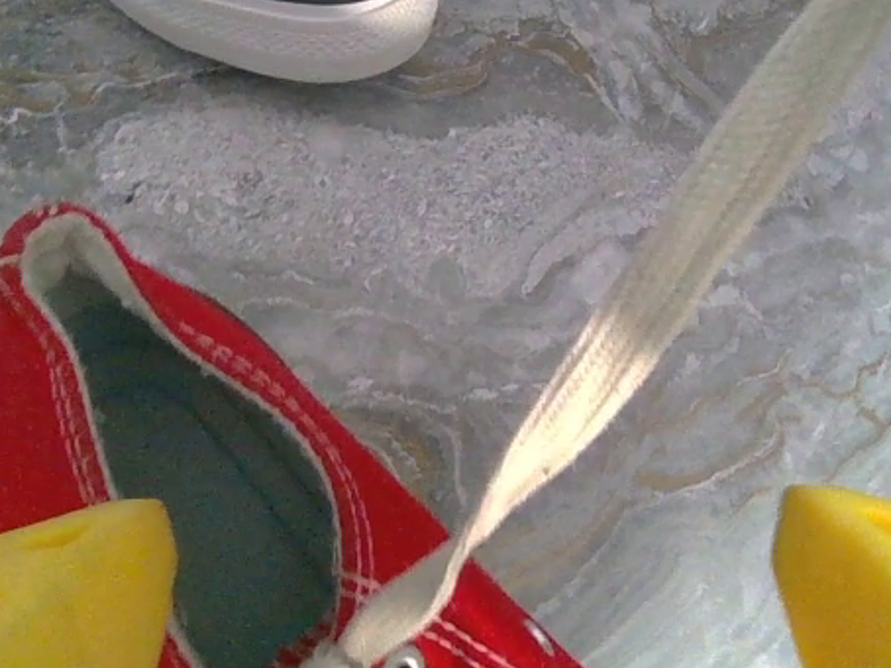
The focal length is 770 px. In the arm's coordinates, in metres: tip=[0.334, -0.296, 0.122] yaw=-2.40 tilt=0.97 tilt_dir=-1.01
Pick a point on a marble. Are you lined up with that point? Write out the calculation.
Marble: at (419, 226)
Where the gripper would land, going straight down: (404, 572)
Gap right in the image ≈ 0.011 m
Gap up in the image ≈ 0.101 m
Image right, in the arm's axes = (cos(yaw), sin(yaw)) = (cos(-2.40), sin(-2.40)) = (-0.737, -0.675)
Image up, in the arm's axes = (-sin(yaw), cos(yaw)) = (0.675, -0.737)
Move = gap right · image right + gap up · image up = 0.011 · (-0.737, -0.675) + 0.101 · (0.675, -0.737) = (0.060, -0.082) m
New position = tip + move = (0.334, -0.296) + (0.060, -0.082) = (0.394, -0.378) m
Distance to move = √(0.060² + (-0.082)²) = 0.102 m
Lined up (within 0.02 m)? 0.102 ≥ 0.02, so no
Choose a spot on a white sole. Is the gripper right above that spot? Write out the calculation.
White sole: at (297, 40)
Where the gripper would land, going straight down: (404, 572)
Gap right in the image ≈ -0.030 m
Gap up in the image ≈ 0.135 m
Image right, in the arm's axes = (cos(yaw), sin(yaw)) = (cos(-2.40), sin(-2.40)) = (-0.737, -0.675)
Image up, in the arm's axes = (-sin(yaw), cos(yaw)) = (0.675, -0.737)
Move = gap right · image right + gap up · image up = -0.030 · (-0.737, -0.675) + 0.135 · (0.675, -0.737) = (0.113, -0.079) m
New position = tip + move = (0.334, -0.296) + (0.113, -0.079) = (0.447, -0.375) m
Distance to move = √(0.113² + (-0.079)²) = 0.138 m
Lined up (within 0.02 m)? 0.138 ≥ 0.02, so no
